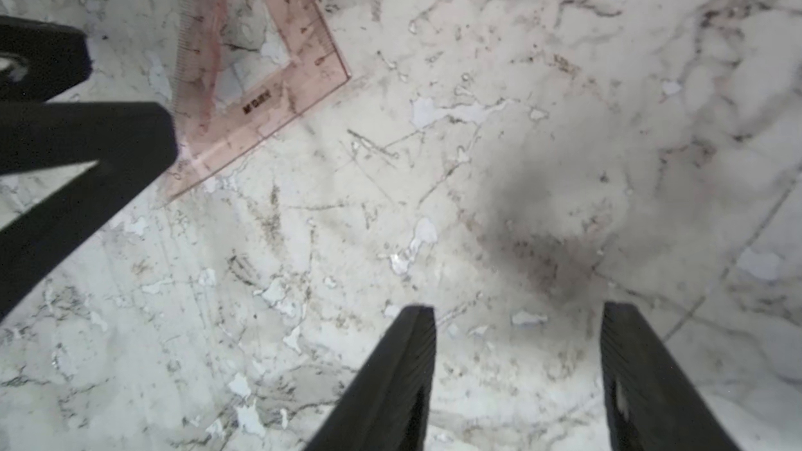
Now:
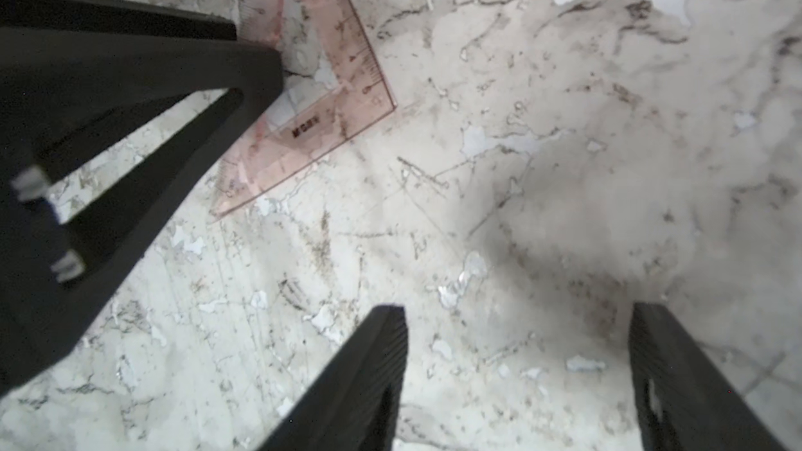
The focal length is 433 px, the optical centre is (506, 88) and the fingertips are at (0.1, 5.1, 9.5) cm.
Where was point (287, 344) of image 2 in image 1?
[237, 319]
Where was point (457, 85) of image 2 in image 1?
[406, 57]
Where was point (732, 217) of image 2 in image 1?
[660, 176]
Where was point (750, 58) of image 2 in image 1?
[676, 30]
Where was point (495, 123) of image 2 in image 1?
[443, 94]
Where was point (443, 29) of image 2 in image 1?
[391, 2]
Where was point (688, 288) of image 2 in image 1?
[621, 242]
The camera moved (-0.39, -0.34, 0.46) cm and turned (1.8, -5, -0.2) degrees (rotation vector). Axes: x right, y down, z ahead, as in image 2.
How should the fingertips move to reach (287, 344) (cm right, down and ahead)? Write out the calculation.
Match in image 1: (237, 319)
Lens distortion: small, but non-square pixels can throw off triangulation
Depth ≈ 14.5 cm
Right of the camera ≈ -7.4 cm
Down from the camera ≈ 8.0 cm
Offset = (right, down, depth) - fingertips = (-7.4, 8.0, 14.5) - (0.1, 5.1, 9.5) = (-7.5, 2.9, 5.0) cm
Would the fingertips close on that exact spot? no
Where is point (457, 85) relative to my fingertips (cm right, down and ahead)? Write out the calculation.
Match in image 1: (406, 57)
Lens distortion: small, but non-square pixels can throw off triangulation
Depth ≈ 11.6 cm
Right of the camera = (x - centre x) · depth / focal length = (457 - 506) · 11.6 / 433 = -1.3 cm
Down from the camera = (y - centre y) · depth / focal length = (85 - 88) · 11.6 / 433 = -0.1 cm
Offset = (right, down, depth) - fingertips = (-1.3, -0.1, 11.6) - (0.1, 5.1, 9.5) = (-1.4, -5.2, 2.1) cm
Would the fingertips close on that exact spot? no
